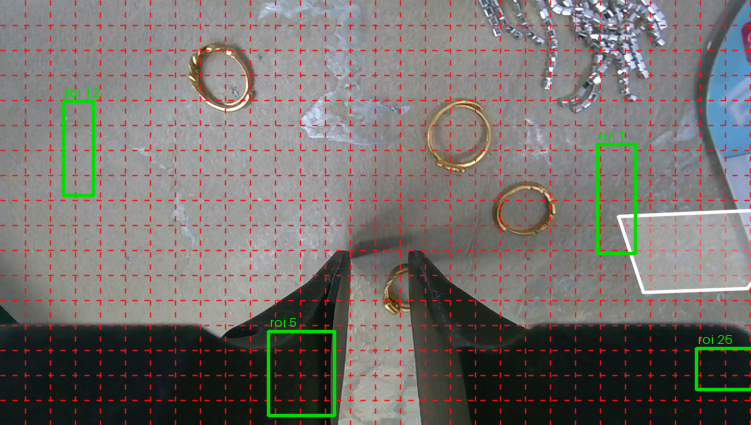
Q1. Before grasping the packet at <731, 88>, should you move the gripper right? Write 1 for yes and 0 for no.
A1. 1

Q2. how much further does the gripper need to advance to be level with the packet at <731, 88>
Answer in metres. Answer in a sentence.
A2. Along where the gripper points, the separation between its tips and the packet at <731, 88> is 0.021 metres.

